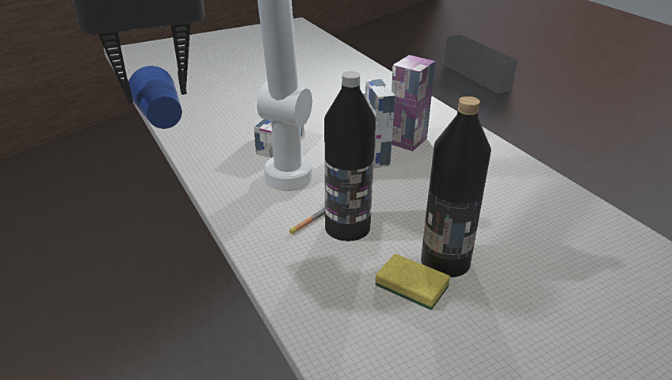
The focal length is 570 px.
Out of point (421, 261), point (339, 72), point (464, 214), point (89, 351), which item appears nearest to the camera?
point (464, 214)

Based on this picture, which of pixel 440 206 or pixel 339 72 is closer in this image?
pixel 440 206

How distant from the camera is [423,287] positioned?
921 mm

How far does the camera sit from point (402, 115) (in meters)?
1.306

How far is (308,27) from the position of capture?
210.5 cm

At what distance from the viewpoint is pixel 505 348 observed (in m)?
0.848

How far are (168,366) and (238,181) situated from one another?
975 mm

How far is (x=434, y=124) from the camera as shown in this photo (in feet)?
4.775

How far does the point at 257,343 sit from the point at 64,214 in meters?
1.232

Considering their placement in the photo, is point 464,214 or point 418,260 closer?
point 464,214

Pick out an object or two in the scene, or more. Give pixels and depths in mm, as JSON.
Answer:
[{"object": "bottle", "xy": [349, 161], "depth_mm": 962}, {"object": "box", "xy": [383, 119], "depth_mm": 1211}, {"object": "pen", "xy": [307, 221], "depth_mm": 1092}]

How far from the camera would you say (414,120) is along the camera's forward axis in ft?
4.251

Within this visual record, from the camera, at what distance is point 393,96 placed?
3.893 feet

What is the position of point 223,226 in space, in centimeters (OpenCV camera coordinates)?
(-21.6, 7.1, 109.2)

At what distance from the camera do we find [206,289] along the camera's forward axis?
2.208 metres

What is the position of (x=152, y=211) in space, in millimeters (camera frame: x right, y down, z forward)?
(-850, 101, 2632)

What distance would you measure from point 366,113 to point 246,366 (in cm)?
125.3

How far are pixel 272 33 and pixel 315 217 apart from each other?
0.353 m
